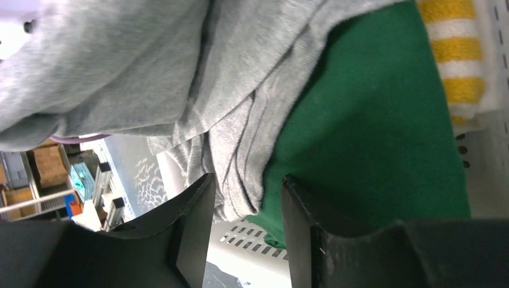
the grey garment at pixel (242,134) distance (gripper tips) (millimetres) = 29
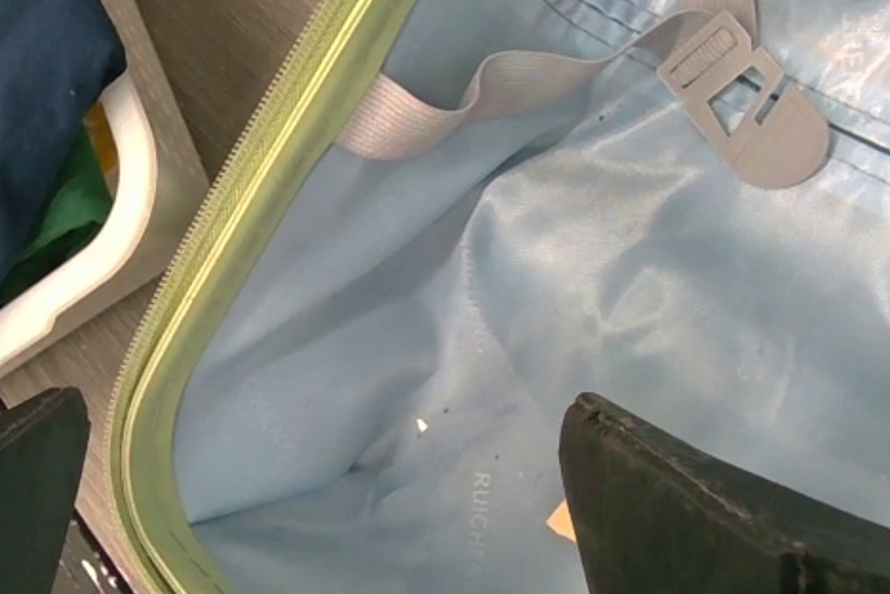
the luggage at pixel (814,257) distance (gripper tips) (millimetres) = 192
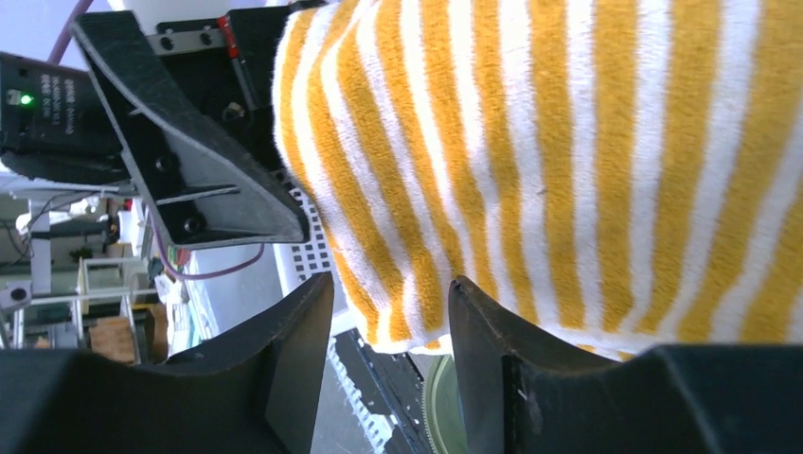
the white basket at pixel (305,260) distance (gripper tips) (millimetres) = 288
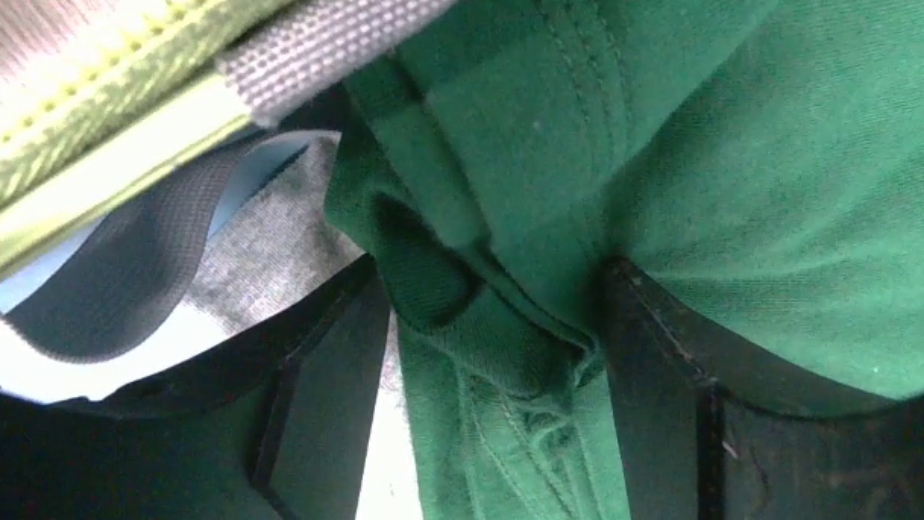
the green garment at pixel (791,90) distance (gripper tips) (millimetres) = 75
